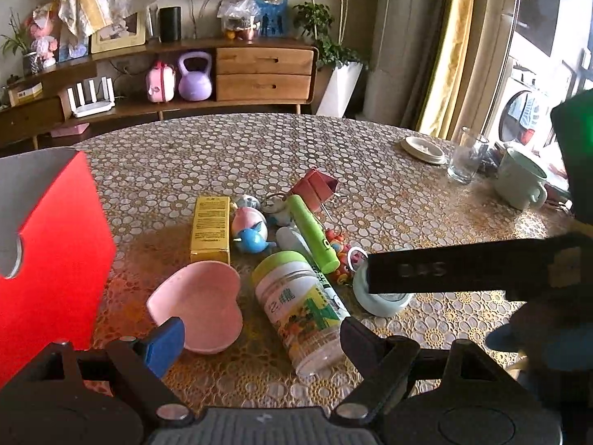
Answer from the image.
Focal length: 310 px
[request] If you cut the photo in half but wanted to keep the part of the pink heart-shaped dish at (x=199, y=303), which half would you keep, right or left?
[reply] left
[request] If the image centre were the origin and the x-axis pointed left, would the pink heart-shaped dish at (x=199, y=303)'s x value be positive or negative?
[reply] positive
